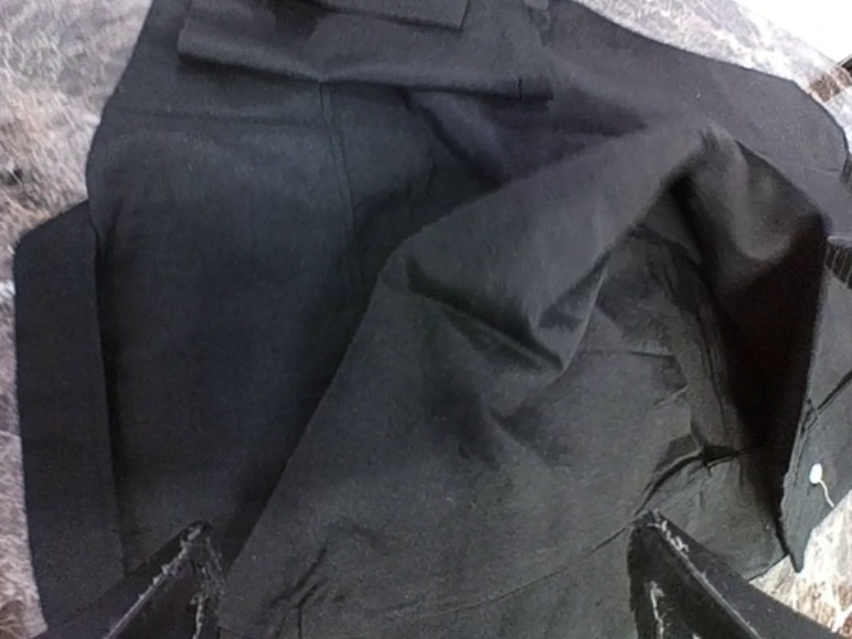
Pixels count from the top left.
Would going 4.9 centimetres forward take the gripper's fingertips beyond the small pale button seen at (819, 473)?
Answer: nope
As pictured, is the small pale button seen at (819, 473) to the left or the right of the gripper fingers?
Answer: right
